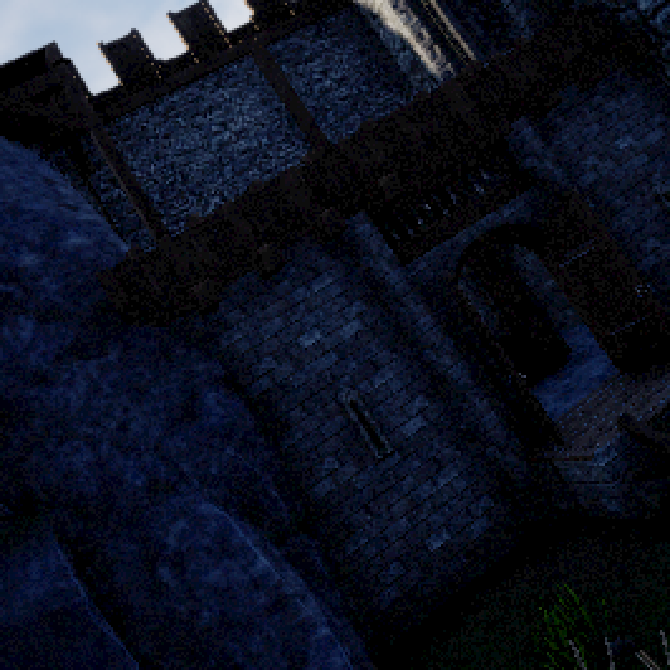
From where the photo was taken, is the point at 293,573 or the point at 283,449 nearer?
the point at 293,573

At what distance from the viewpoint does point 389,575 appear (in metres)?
10.7

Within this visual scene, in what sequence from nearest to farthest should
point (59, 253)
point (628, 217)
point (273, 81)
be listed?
point (59, 253), point (628, 217), point (273, 81)

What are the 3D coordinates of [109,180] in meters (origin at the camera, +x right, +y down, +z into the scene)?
(-5.18, -3.54, 17.57)

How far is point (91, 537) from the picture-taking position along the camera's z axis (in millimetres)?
8363

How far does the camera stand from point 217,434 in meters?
9.70

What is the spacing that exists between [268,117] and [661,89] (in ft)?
29.3

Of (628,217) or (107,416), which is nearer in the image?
(107,416)

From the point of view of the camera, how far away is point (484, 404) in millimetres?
11245

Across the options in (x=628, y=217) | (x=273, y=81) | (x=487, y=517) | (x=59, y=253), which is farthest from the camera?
(x=273, y=81)

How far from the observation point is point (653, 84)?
13.3 metres

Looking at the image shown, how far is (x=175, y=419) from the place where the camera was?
9.54m

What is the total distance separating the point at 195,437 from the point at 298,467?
166 centimetres

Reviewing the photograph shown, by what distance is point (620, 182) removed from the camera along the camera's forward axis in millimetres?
12741

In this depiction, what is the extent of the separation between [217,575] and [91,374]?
277 cm

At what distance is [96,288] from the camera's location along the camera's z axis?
10368mm

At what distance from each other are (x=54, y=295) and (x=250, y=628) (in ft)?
15.3

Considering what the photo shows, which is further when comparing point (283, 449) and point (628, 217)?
point (628, 217)

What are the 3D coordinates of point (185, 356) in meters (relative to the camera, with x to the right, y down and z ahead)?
(-1.96, 0.24, 10.22)

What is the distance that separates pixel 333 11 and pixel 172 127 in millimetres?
5325

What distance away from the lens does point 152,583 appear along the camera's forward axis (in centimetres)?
823

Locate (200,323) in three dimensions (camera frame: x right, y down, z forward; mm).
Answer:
(-1821, -178, 10545)

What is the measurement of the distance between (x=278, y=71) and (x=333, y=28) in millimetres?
2030
